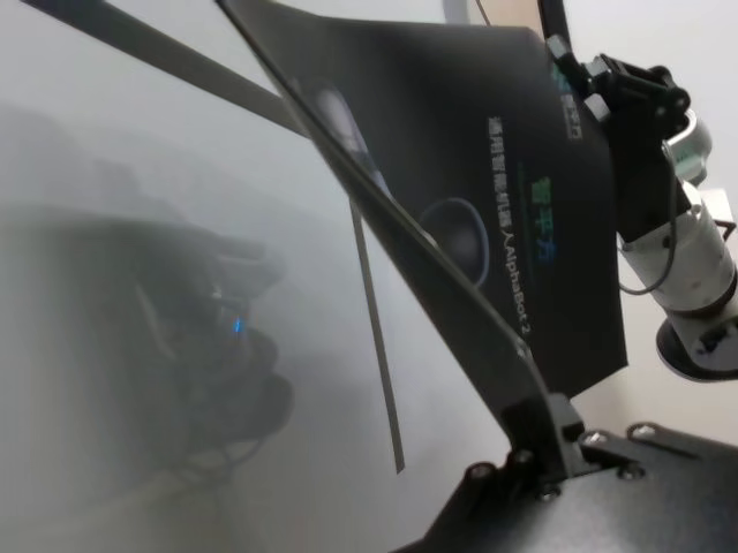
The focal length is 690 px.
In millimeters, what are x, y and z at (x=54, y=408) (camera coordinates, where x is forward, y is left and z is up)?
(192, 88, -33)

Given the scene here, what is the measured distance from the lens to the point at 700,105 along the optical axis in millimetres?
1647

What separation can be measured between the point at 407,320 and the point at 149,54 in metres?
0.291

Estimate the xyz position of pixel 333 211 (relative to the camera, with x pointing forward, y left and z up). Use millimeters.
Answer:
(407, 26, 46)

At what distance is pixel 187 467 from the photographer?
0.241 meters

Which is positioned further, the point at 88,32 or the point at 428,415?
the point at 428,415

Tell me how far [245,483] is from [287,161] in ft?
0.537

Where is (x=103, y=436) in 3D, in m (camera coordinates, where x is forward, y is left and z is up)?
(0.206, 0.081, -0.043)

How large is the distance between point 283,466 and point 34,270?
14.7cm

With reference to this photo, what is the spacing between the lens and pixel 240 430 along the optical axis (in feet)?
0.902

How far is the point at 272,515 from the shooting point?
0.942ft

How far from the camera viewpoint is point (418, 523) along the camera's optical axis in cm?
45.2

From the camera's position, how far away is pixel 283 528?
0.293m

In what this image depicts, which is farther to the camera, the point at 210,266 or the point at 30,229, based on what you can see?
the point at 210,266

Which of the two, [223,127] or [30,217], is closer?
[30,217]

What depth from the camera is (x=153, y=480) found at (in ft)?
0.735

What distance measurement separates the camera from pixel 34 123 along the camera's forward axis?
20.0 centimetres

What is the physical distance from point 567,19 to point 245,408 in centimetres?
181.2

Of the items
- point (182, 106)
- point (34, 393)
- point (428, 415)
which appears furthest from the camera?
point (428, 415)

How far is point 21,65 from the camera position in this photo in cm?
19.9

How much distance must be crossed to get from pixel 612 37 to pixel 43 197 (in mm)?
1809

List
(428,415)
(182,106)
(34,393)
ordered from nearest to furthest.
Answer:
(34,393) < (182,106) < (428,415)

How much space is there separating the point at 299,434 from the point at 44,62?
0.187 m
